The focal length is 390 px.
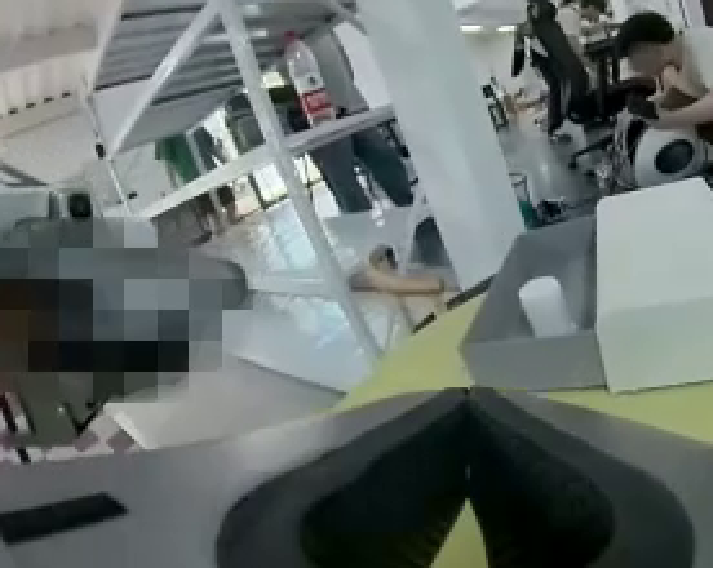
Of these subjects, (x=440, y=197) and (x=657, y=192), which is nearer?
(x=657, y=192)

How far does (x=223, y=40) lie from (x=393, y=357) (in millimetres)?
1216

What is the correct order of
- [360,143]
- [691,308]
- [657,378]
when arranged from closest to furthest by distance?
[691,308] < [657,378] < [360,143]

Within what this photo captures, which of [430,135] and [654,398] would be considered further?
[430,135]

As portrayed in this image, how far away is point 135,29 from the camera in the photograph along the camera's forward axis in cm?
159.3

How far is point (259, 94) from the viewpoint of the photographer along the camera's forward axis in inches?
37.49

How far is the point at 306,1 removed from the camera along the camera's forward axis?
42.06 inches

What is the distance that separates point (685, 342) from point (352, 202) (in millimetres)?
2117

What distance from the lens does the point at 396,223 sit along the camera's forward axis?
1472 millimetres

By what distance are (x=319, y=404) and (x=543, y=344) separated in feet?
5.313

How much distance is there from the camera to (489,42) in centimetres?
590.9

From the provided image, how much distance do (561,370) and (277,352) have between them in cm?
183.8

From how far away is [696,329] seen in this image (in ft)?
0.710

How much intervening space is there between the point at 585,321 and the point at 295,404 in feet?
5.545

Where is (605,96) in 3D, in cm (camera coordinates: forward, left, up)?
(165.8, -133.4, 100.4)

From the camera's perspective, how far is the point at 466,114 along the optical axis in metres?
1.144

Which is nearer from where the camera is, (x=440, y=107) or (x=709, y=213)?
(x=709, y=213)

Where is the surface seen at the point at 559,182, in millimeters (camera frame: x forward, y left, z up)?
(2070, -1209, 594)

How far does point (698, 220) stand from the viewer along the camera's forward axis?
0.279 meters

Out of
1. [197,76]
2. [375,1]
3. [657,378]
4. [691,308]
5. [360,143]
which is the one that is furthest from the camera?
[360,143]

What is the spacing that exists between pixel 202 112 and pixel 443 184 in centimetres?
172.0

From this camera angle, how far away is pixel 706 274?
219 millimetres

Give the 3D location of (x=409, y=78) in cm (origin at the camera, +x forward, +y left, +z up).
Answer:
(110.9, -14.2, 64.0)
